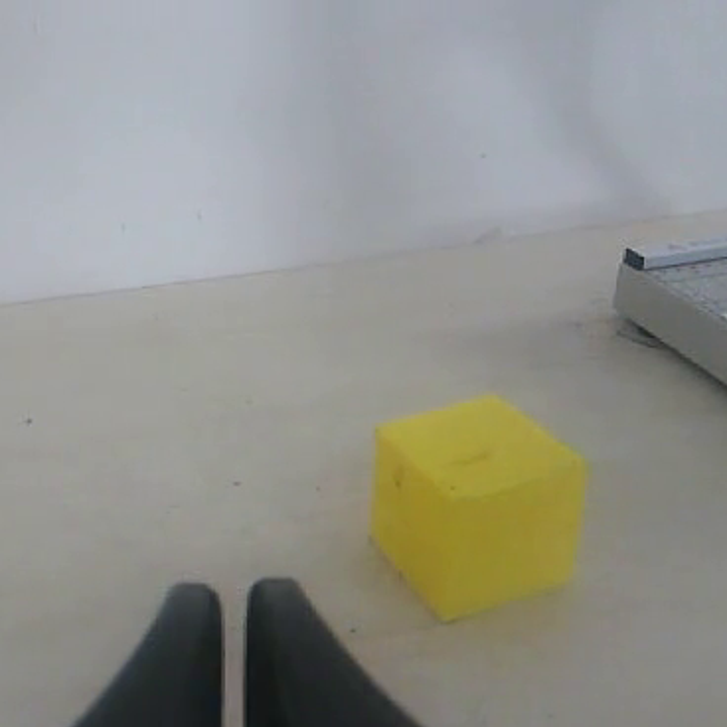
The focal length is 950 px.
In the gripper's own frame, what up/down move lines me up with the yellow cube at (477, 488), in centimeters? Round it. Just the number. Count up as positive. -8
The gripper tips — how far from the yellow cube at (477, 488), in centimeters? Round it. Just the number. 26
